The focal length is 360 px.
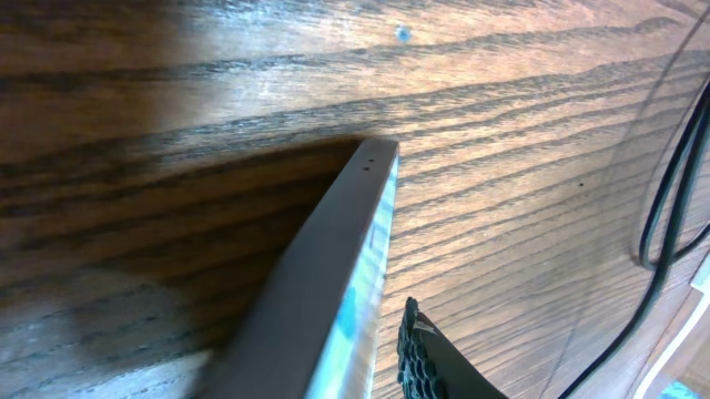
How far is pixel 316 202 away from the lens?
3.30 inches

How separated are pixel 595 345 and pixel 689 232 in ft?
0.367

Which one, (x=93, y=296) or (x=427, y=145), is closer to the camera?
(x=93, y=296)

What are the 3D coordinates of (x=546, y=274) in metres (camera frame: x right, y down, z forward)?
(0.089, 0.035, 0.168)

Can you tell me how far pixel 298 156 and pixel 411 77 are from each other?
0.032m

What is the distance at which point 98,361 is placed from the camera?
73mm

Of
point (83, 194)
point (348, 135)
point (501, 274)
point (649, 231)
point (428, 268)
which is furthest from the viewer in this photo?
point (649, 231)

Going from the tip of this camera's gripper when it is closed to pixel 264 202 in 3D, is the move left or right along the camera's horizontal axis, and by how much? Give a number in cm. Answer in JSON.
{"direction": "left", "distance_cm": 1.9}

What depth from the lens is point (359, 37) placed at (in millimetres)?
72

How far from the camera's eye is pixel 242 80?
0.211 feet

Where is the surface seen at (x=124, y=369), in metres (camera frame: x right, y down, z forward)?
(-0.050, 0.036, 0.076)

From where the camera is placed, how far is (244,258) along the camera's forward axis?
0.080 metres

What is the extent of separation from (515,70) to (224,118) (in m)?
0.079

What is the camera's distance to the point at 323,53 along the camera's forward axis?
7.0cm

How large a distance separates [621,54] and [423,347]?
0.123m

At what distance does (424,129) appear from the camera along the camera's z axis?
0.091 meters

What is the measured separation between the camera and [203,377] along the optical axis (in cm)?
8.8

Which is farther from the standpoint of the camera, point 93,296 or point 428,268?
point 428,268

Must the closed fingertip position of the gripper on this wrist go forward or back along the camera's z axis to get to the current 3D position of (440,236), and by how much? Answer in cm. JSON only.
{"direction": "forward", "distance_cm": 1.8}

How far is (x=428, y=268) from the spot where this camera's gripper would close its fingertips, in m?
0.035

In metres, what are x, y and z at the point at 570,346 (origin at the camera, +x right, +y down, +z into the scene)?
(0.143, 0.097, 0.238)

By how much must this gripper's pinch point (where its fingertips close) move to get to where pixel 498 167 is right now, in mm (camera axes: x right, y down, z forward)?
(46, -44, 19)

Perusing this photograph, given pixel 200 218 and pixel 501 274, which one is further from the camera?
pixel 501 274

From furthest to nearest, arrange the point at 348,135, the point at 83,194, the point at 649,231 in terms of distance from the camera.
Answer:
the point at 649,231 → the point at 348,135 → the point at 83,194

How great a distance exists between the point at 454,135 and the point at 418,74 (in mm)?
22

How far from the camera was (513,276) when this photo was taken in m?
0.151

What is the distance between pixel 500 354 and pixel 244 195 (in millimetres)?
164
